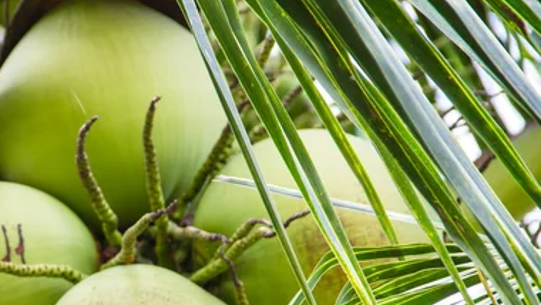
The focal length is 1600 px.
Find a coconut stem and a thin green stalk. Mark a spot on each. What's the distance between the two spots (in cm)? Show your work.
Coconut stem: at (4, 265), depth ~ 129.4 cm
Thin green stalk: at (96, 188), depth ~ 132.3 cm
Difference in the image plane ~ 9.7 cm
Depth difference = 132.3 - 129.4 = 2.9 cm
Total distance = sqrt(difference in the image plane**2 + depth difference**2) = sqrt(9.7**2 + 2.9**2) = 10.1 cm
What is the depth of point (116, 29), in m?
1.498
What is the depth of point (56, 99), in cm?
144.4
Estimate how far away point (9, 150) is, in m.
1.477
